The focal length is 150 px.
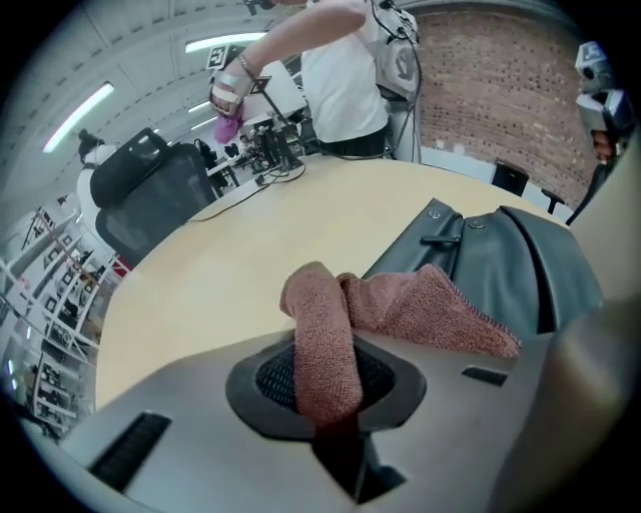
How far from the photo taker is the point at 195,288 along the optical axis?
20.0cm

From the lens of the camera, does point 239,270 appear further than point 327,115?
No

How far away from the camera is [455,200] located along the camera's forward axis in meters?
0.211

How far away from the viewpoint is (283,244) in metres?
0.222

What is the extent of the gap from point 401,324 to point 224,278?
227 millimetres

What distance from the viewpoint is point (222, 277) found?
20.4cm

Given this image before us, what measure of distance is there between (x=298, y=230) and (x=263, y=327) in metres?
0.151

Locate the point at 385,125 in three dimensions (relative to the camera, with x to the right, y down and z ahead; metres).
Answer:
(0.254, -0.505, 0.463)

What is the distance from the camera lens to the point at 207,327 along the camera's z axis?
0.150 meters

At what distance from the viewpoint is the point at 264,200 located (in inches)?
14.07

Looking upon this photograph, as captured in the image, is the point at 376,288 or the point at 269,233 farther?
the point at 269,233

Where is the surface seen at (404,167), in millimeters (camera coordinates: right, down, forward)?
(221, -228, 339)

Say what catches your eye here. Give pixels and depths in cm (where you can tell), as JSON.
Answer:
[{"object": "reddish-brown cloth", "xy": [402, 307], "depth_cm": 10.5}, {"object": "dark grey backpack", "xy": [502, 271]}]

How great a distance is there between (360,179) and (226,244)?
32.0cm

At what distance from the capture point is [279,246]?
0.724 ft

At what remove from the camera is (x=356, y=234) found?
0.668ft

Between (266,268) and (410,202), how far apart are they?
252 mm

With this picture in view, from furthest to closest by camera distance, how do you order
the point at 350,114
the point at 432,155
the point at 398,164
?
the point at 432,155 → the point at 350,114 → the point at 398,164
